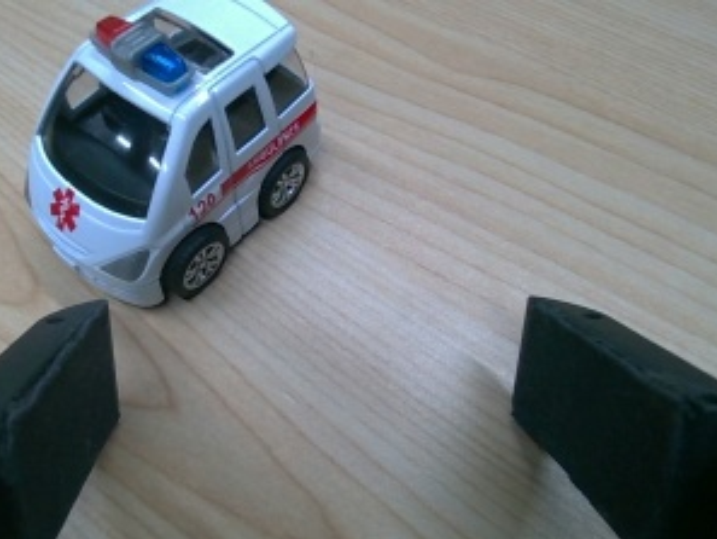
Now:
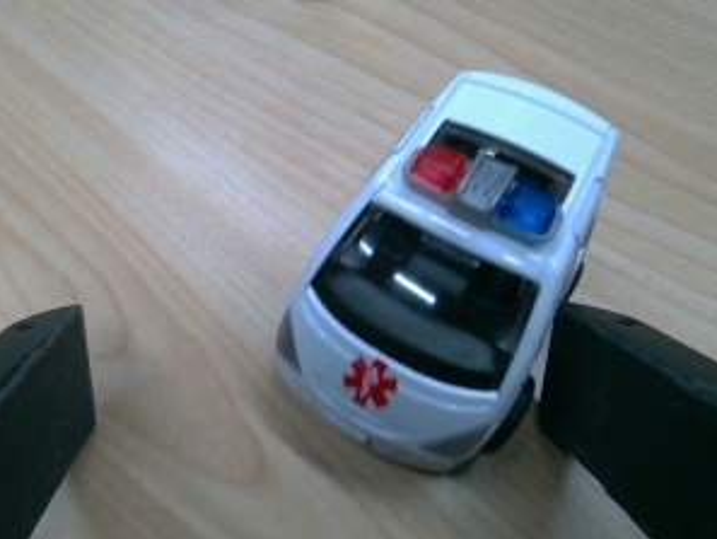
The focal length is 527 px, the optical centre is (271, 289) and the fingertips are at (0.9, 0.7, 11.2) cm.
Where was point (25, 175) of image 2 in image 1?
out of view
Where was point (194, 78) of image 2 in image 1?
[27, 13]
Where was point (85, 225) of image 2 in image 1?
out of view
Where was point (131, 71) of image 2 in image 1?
out of view
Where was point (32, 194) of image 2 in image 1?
out of view
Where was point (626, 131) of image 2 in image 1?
[389, 36]
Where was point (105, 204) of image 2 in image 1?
out of view
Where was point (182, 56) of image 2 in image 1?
out of view
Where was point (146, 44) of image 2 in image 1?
out of view
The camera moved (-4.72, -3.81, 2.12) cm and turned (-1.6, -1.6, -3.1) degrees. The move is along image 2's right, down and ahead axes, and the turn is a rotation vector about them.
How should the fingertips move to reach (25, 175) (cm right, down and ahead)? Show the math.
In image 1: out of view, so can't triangulate
Estimated depth ≈ 12.8 cm
Right of the camera = (x − centre x) × depth ÷ focal length = (25 − 271) × 12.8 ÷ 527 = -6.0 cm
Down from the camera = (y − centre y) × depth ÷ focal length = (175 − 289) × 12.8 ÷ 527 = -2.8 cm
From the fingertips = (right, down, depth) − fingertips = (-6.0, -2.8, 12.8) − (0.9, 0.7, 11.2) = (-6.9, -3.5, 1.6) cm
If I closed now, would that point be between the fingertips? no
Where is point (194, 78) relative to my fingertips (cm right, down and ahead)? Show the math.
In image 1: (27, 13)
Lens distortion: small
Corrected for the turn = (27, 13) rotated by (1.6, 1.6, 3.1) degrees = (57, -15)
Disparity in x = 57 − 194 = -137 px
Pixels from centre = 57 − 271 = -214 px
Depth = (focal length × move right − pixels from centre × move ahead) ÷ disparity = (527 × (-4.72) − (-214) × 2.12) ÷ (-137) = (-2487.44 − (-453.68)) ÷ (-137) = -2033.76 ÷ (-137) = 14.8 cm
Right of the camera = (x − centre x) × depth ÷ focal length = (194 − 271) × 14.8 ÷ 527 = -2.2 cm
Down from the camera = (y − centre y) × depth ÷ focal length = (78 − 289) × 14.8 ÷ 527 = -5.9 cm
From the fingertips = (right, down, depth) − fingertips = (-2.2, -5.9, 14.8) − (0.9, 0.7, 11.2) = (-3.1, -6.6, 3.6) cm
If I closed now, would that point be between the fingertips? no
